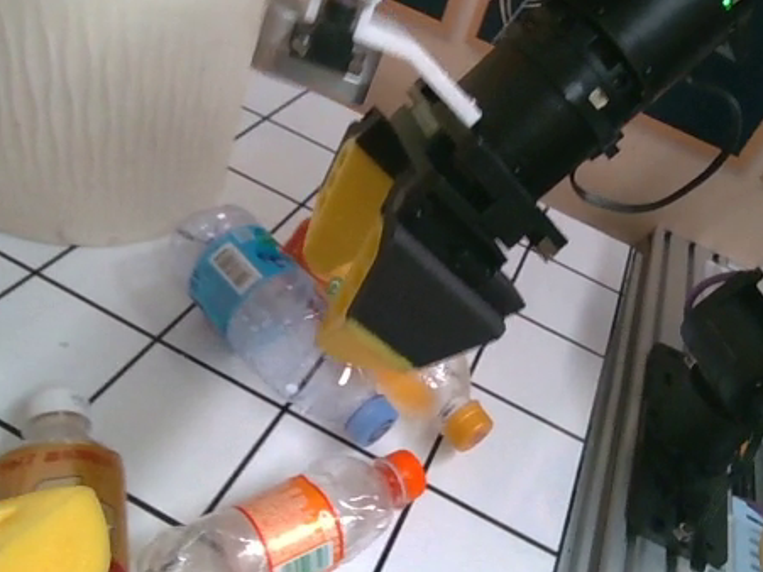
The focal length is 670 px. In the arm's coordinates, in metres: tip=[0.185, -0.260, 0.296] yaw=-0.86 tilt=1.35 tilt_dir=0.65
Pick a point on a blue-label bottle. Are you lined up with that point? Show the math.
Blue-label bottle: pixel (251, 300)
Going straight down, the gripper lands: below the image
Gap right in the image ≈ -0.053 m
Gap up in the image ≈ 0.268 m
Image right, in the arm's axes = (cos(yaw), sin(yaw)) = (cos(-0.86), sin(-0.86)) = (0.652, -0.758)
Image up, in the arm's axes = (-sin(yaw), cos(yaw)) = (0.758, 0.652)
Move = gap right * image right + gap up * image up = -0.053 * (0.652, -0.758) + 0.268 * (0.758, 0.652) = (0.169, 0.215) m
Target = tip + move = (0.185, -0.260) + (0.169, 0.215) = (0.354, -0.045) m
Distance to move = sqrt(0.169^2 + 0.215^2) = 0.273 m
Lined up (within 0.02 m)? 0.273 >= 0.02, so no
